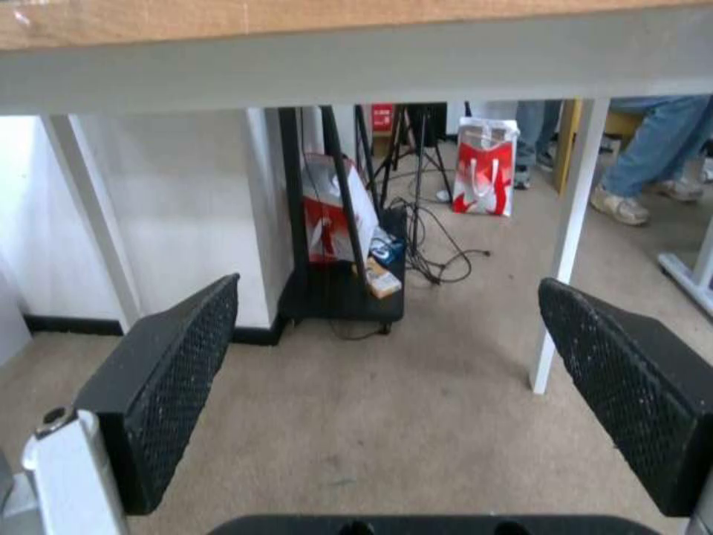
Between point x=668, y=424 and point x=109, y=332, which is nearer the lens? point x=668, y=424
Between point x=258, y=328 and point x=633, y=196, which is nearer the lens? point x=258, y=328
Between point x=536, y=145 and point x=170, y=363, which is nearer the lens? point x=170, y=363
